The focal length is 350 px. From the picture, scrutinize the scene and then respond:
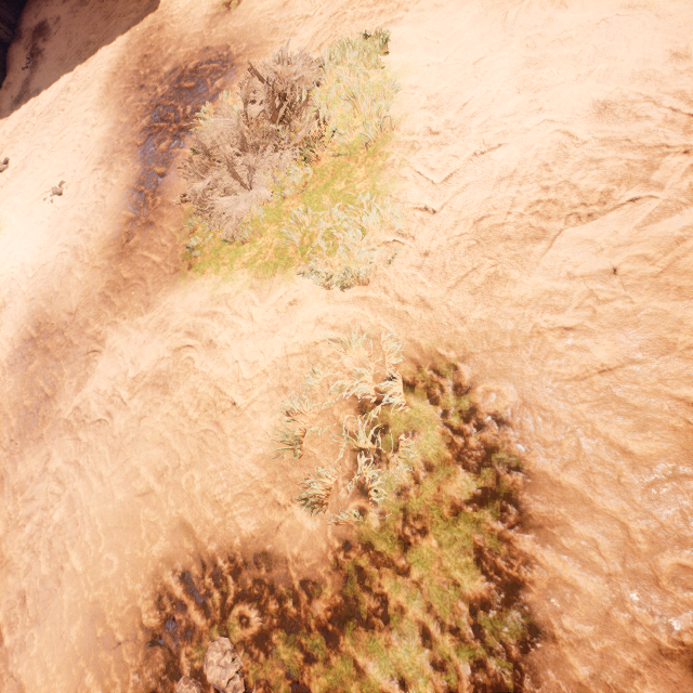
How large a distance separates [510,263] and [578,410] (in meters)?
0.89

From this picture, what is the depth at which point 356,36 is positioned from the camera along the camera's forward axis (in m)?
3.37

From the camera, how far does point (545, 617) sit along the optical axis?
1518 millimetres

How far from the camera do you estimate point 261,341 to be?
2.71 m

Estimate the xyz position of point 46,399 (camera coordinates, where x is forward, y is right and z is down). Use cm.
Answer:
(389, -337, 59)

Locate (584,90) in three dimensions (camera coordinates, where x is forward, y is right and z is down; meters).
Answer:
(2.15, 1.48, -1.59)

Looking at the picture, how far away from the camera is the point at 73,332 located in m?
3.95

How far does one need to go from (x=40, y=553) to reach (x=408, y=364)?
12.2 feet

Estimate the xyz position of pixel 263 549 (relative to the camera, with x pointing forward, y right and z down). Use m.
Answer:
(2.19, -0.52, 1.28)

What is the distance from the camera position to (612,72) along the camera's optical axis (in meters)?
2.12

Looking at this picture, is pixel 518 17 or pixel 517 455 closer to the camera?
pixel 517 455

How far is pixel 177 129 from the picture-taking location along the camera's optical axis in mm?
4312

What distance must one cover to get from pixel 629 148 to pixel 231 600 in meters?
3.56

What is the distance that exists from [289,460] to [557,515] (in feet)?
4.99

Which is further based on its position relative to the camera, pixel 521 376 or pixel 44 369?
pixel 44 369

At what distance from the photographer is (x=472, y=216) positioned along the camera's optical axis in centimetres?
223

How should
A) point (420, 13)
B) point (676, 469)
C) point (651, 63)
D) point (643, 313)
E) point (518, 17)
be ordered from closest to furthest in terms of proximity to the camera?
1. point (676, 469)
2. point (643, 313)
3. point (651, 63)
4. point (518, 17)
5. point (420, 13)

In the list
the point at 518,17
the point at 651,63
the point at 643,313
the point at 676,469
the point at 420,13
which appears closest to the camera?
the point at 676,469

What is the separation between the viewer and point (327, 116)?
3064mm

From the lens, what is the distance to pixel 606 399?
64.9 inches

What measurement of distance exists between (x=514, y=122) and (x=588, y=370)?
67.8 inches

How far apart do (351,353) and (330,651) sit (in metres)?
1.64
